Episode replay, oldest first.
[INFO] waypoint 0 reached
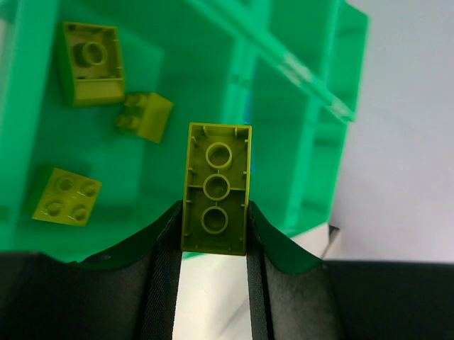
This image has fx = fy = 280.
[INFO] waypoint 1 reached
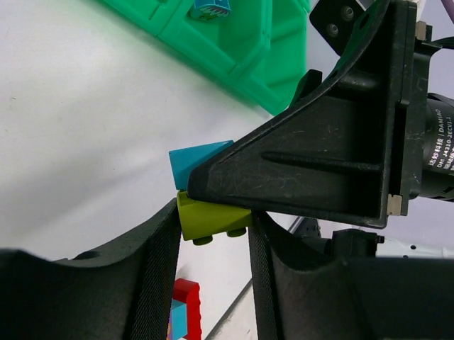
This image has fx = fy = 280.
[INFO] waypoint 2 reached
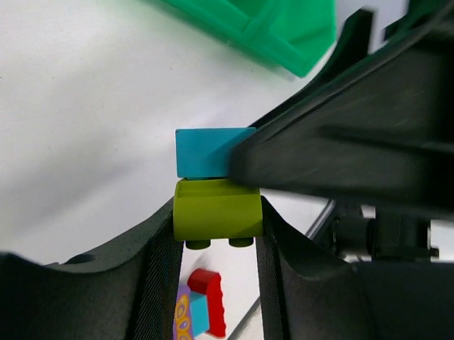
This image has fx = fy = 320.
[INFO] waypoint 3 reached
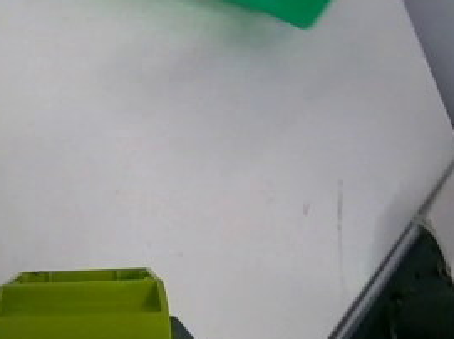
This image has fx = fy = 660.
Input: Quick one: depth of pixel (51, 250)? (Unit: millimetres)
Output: That's 344 mm.
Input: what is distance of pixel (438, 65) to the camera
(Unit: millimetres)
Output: Somewhere near 758 mm.
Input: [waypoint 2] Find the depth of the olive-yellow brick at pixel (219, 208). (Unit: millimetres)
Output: The depth is 110 mm.
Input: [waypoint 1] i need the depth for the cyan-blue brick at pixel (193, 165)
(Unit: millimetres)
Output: 126 mm or so.
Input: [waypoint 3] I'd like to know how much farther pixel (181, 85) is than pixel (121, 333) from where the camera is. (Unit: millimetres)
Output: Roughly 333 mm farther from the camera.
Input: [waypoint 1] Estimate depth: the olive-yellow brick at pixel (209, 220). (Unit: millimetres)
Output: 121 mm from the camera.
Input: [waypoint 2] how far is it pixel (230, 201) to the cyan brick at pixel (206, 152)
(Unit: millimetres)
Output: Just about 22 mm.
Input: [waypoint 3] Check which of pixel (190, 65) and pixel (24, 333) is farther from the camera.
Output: I'd go with pixel (190, 65).
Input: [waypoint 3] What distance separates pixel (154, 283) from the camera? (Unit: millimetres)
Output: Around 124 mm.
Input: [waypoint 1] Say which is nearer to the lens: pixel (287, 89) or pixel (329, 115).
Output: Pixel (329, 115) is closer.
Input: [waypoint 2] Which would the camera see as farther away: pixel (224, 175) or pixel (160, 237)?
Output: Pixel (224, 175) is deeper.
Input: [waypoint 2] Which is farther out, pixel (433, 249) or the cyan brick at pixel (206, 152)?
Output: That's pixel (433, 249).
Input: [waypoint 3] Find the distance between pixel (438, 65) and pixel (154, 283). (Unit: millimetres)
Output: It comes to 688 mm.
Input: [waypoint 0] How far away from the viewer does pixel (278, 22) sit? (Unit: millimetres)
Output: Its depth is about 297 mm.
